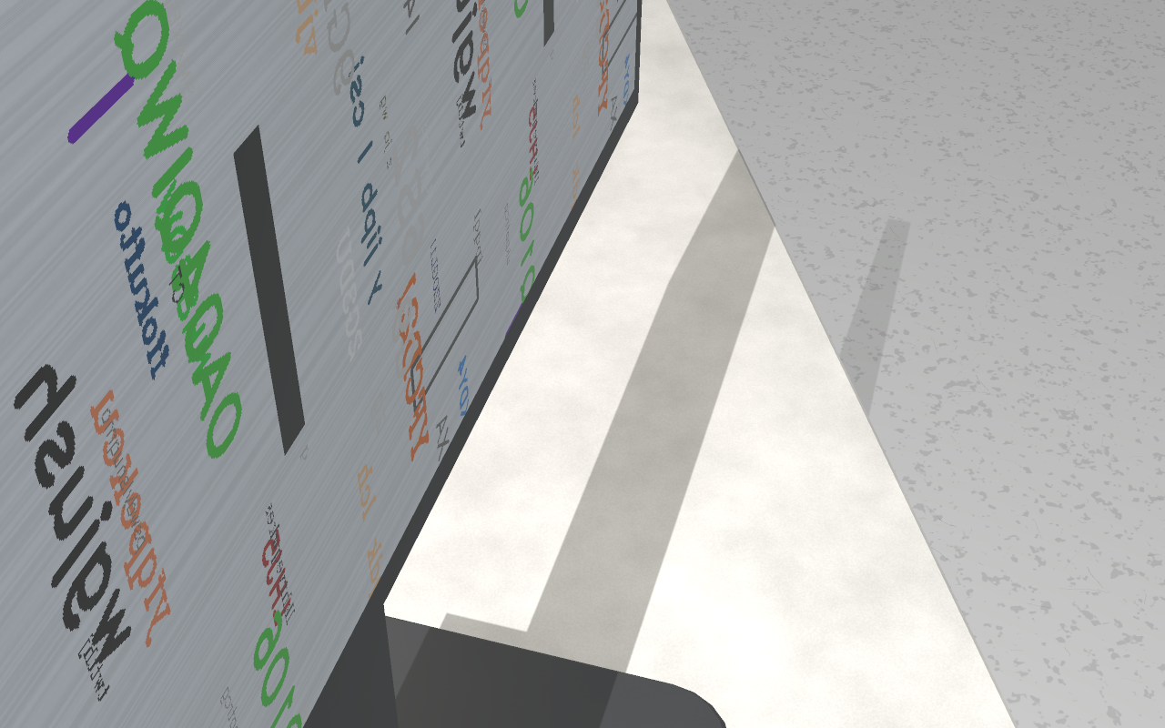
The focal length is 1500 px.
Query: I need to know which is nearer the camera, point (824, 360) or point (565, 126). Tell me briefly.
Result: It's point (565, 126).
Query: does point (960, 479) sit closer to the lens than point (1133, 243) does
Result: Yes
Query: Given point (126, 328) and point (627, 199), return the one closer to the camera. Tell me briefly.
Result: Point (126, 328) is the nearer one.
Query: Depth estimate for point (511, 686), please. Tell me briefly.
Result: About 51.8 centimeters from the camera.
Query: I'm wondering how far point (627, 199) is from point (126, 328). Tell me briefly.
Result: Approximately 55.1 centimeters.
Query: Checking: how far is point (511, 686) from point (960, 479)? Tell me briefly.
Result: About 102.7 centimeters apart.
